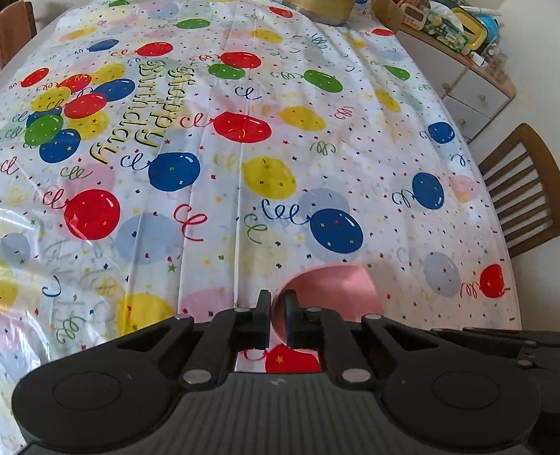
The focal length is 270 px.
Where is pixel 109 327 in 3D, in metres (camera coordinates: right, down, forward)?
(-0.108, 0.063, 0.139)

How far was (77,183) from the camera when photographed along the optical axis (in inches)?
6.78

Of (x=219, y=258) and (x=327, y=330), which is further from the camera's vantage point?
(x=219, y=258)

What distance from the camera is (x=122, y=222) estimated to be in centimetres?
17.0

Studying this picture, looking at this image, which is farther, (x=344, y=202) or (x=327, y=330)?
(x=344, y=202)

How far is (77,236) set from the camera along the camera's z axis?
0.514 ft

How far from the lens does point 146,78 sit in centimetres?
23.6

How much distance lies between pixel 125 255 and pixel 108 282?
0.072ft

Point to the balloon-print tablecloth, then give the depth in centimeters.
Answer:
(243, 171), 21.0 centimeters

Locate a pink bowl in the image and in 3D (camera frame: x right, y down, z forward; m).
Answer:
(334, 291), at (0.035, 0.040, 0.168)

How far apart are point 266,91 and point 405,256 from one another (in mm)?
214

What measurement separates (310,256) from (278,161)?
0.279 feet

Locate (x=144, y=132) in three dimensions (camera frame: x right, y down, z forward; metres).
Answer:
(-0.118, -0.083, 0.205)

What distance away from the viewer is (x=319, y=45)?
0.344 metres

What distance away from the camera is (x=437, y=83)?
2.141 feet

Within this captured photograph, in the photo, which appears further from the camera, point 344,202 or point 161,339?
point 344,202

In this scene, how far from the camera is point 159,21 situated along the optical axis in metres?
0.300

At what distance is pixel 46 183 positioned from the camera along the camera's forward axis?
6.45 inches

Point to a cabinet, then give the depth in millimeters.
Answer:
(461,80), 628 millimeters

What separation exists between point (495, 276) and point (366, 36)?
1.590ft

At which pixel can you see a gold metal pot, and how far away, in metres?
(320, 4), 0.372 metres
